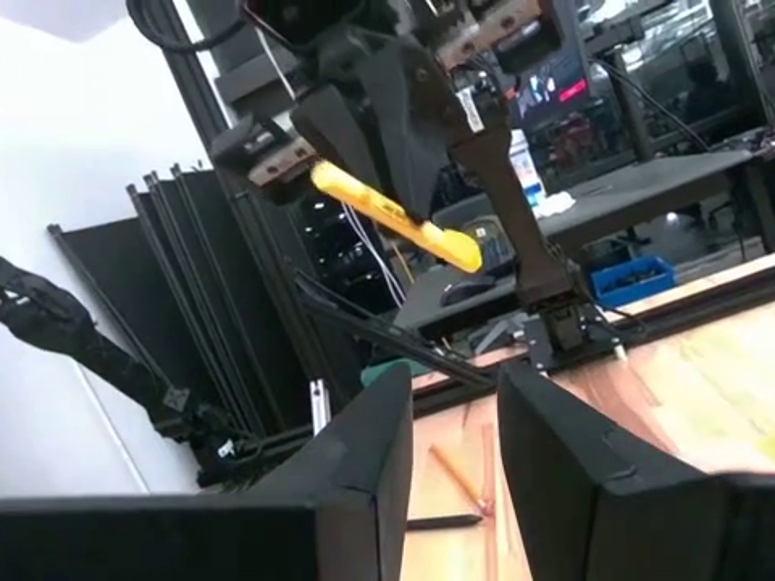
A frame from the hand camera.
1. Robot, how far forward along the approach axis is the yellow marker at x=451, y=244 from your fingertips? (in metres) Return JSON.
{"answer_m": 0.141}
